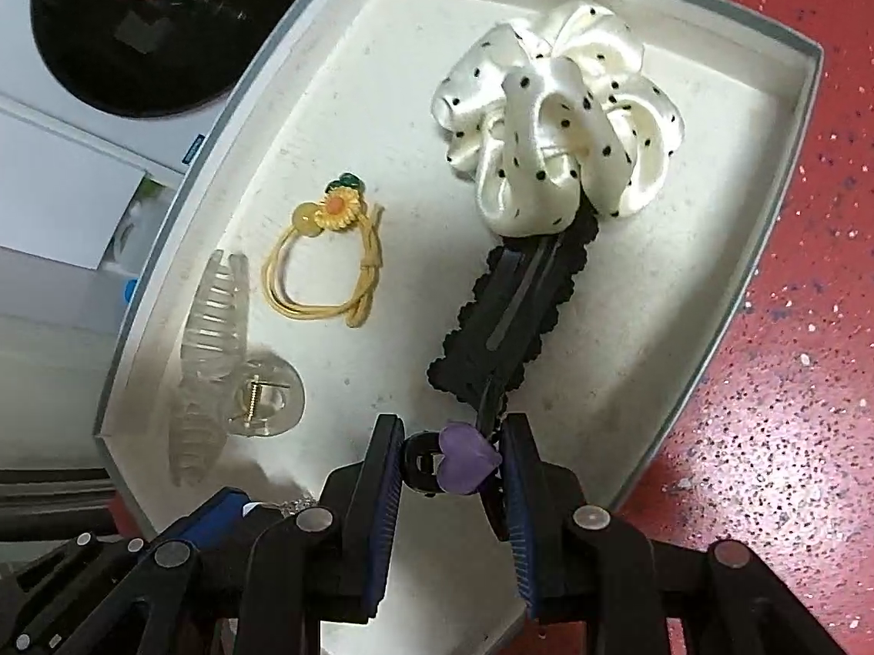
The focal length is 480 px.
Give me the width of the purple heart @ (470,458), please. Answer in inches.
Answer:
roughly 0.6 inches
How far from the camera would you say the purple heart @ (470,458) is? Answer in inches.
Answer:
Roughly 4.4 inches.
